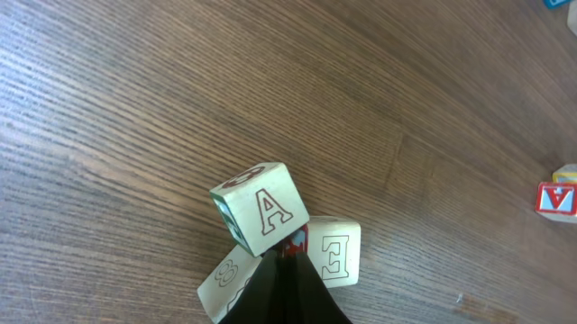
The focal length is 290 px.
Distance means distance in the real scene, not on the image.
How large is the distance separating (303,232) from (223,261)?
0.042 m

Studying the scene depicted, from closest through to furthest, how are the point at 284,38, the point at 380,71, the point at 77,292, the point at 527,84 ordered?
1. the point at 77,292
2. the point at 284,38
3. the point at 380,71
4. the point at 527,84

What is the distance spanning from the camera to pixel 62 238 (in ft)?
0.380

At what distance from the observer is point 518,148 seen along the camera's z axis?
264mm

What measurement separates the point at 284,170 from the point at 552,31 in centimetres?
34.7

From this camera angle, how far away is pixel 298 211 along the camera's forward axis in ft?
0.423

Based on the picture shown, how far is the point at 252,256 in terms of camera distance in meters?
0.124

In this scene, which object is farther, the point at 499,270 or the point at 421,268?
the point at 499,270

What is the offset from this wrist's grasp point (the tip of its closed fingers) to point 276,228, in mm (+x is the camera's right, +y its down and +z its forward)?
(-4, -6, 29)

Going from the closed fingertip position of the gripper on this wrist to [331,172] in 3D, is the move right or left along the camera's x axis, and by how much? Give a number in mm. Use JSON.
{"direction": "right", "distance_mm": 26}

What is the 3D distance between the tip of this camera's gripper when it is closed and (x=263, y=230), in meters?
0.028

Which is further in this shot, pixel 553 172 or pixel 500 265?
pixel 553 172

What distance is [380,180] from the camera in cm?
19.0

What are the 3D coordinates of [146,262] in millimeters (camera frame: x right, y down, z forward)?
(-63, 44, 129)

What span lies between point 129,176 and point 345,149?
0.384 feet

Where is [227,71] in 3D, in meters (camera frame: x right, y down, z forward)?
(-0.031, -0.046, 0.147)

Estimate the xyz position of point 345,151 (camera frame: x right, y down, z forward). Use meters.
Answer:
(0.034, -0.007, 0.178)

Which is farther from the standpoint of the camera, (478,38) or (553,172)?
(553,172)

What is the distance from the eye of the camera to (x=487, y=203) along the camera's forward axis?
241 millimetres

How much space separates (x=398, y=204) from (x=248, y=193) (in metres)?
0.120

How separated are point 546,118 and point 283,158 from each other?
0.292 m

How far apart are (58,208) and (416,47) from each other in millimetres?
229

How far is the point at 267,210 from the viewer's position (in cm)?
12.2

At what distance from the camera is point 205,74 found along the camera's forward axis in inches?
5.60

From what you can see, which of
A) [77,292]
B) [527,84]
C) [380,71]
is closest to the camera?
[77,292]

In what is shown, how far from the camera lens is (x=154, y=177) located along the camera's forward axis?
5.16 inches

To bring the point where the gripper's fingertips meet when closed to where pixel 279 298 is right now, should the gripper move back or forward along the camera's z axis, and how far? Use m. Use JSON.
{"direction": "back", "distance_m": 0.019}
